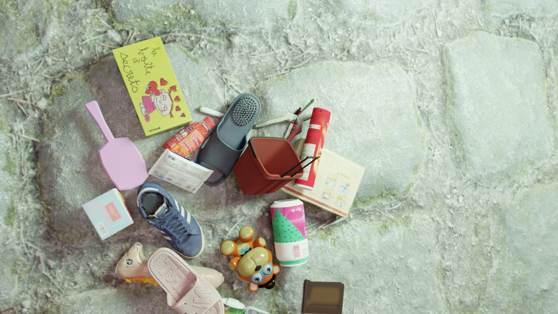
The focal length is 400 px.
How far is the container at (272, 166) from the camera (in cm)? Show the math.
Opposite edges: (232, 169), (304, 169)
Actual size ≈ 17.5 cm
Apparent size = 304 - 232 = 72 px
Depth = focal length * actual size / apparent size = 400 * 17.5 / 72 = 97.2 cm
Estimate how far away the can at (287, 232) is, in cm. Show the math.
Opposite edges: (285, 199), (293, 265)
Actual size ≈ 17.7 cm
Apparent size = sqrt((293 - 285)^2 + (265 - 199)^2) = 66 px
Depth = focal length * actual size / apparent size = 400 * 17.7 / 66 = 107.3 cm
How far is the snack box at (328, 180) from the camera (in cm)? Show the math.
Opposite edges: (293, 147), (362, 177)
Actual size ≈ 20.8 cm
Apparent size = sqrt((362 - 293)^2 + (177 - 147)^2) = 75 px
Depth = focal length * actual size / apparent size = 400 * 20.8 / 75 = 110.9 cm
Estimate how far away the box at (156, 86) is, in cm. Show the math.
Opposite edges: (135, 43), (169, 129)
Actual size ≈ 22.9 cm
Apparent size = sqrt((169 - 135)^2 + (129 - 43)^2) = 92 px
Depth = focal length * actual size / apparent size = 400 * 22.9 / 92 = 99.6 cm
